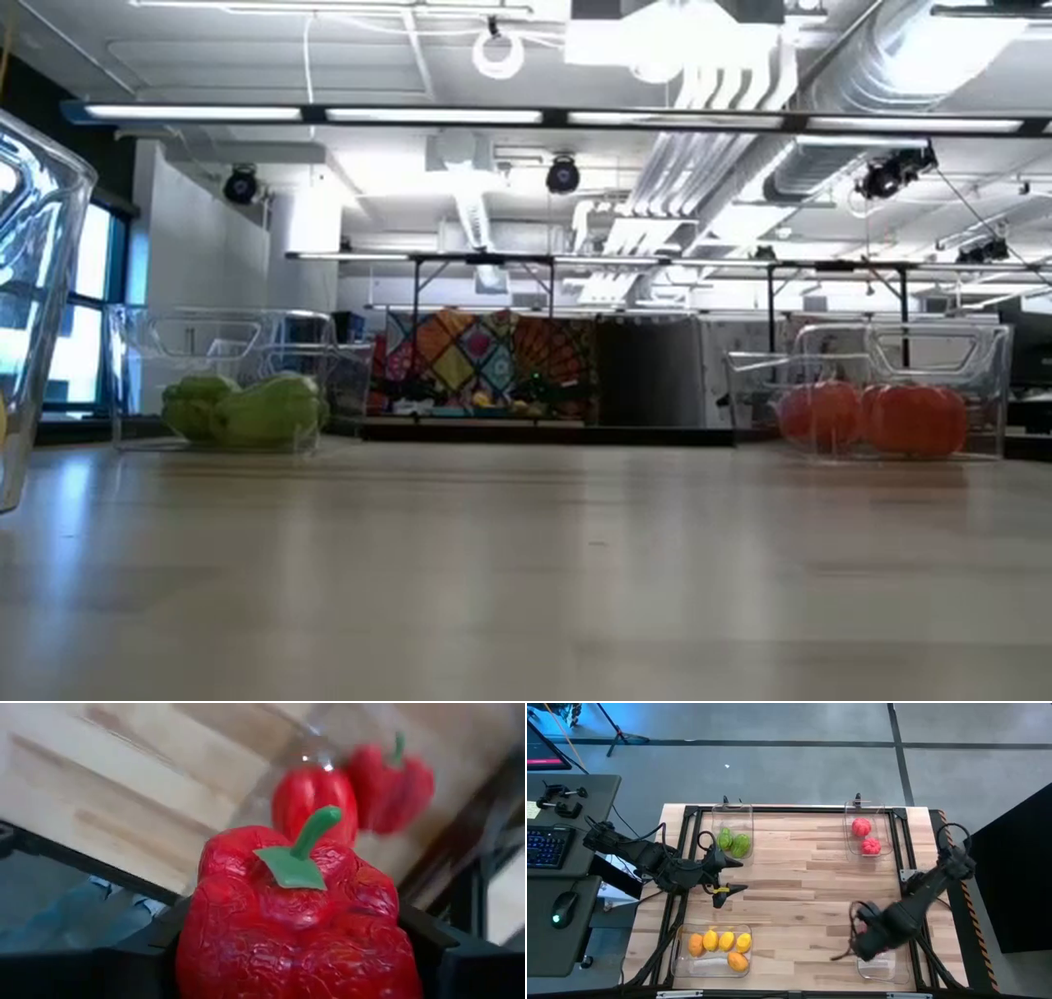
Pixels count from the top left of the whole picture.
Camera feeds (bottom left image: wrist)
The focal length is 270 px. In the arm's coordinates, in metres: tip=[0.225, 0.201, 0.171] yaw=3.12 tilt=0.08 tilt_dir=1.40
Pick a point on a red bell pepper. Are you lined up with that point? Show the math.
Red bell pepper: pixel (299, 925)
Spot straight below the gripper: (281, 809)
Gap right in the image: about -0.001 m
Gap up in the image: about 0.019 m, after correcting for the viewing angle (in raw pixels, the point is below the landing spot)
Image right, in the arm's axes = (cos(yaw), sin(yaw)) = (cos(3.12), sin(3.12)) = (-1.000, 0.022)
Image up, in the arm's axes = (-sin(yaw), cos(yaw)) = (-0.022, -1.000)
Move = gap right * image right + gap up * image up = -0.001 * (-1.000, 0.022) + 0.019 * (-0.022, -1.000) = (0.001, -0.019) m
New position = tip + move = (0.225, 0.201) + (0.001, -0.019) = (0.226, 0.182) m
Length of the move = sqrt(0.001^2 + (-0.019)^2) = 0.019 m
Lined up (within 0.02 m)? 0.019 < 0.02, so yes
